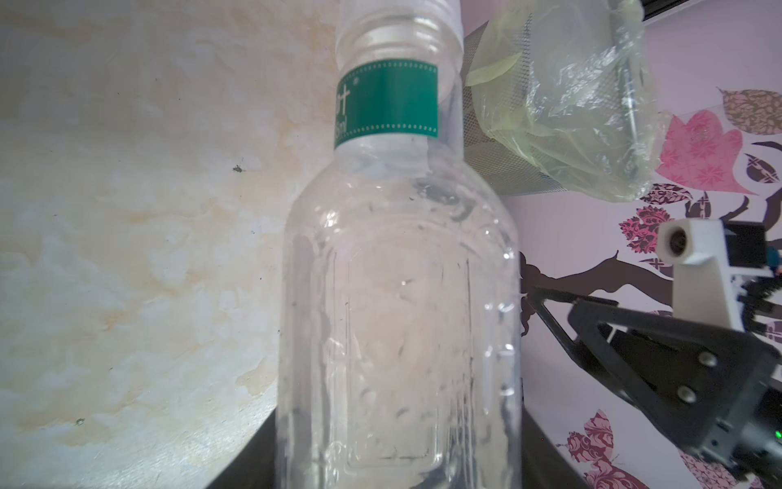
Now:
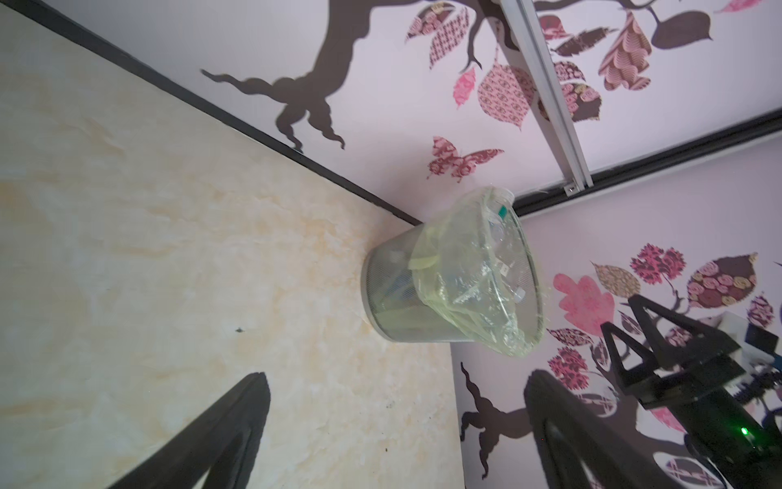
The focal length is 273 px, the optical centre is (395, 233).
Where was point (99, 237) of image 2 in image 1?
out of view
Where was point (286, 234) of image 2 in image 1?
[284, 39]
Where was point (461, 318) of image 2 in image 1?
[550, 148]
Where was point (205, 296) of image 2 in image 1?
[175, 116]
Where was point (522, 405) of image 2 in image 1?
[577, 270]
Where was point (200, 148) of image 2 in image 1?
out of view
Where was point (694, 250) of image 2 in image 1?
out of view
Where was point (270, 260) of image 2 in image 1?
[265, 75]
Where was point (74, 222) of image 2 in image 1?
out of view
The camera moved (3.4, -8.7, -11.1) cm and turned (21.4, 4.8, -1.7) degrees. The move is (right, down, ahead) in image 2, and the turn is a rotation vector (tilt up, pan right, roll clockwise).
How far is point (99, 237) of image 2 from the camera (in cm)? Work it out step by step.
Same point in image 1: out of view, so can't triangulate
Estimated depth ≈ 29.3 cm
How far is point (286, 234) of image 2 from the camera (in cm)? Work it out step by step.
Same point in image 1: (284, 39)
Lens distortion: small, but non-square pixels can throw off triangulation
Estimated depth ≈ 46.8 cm
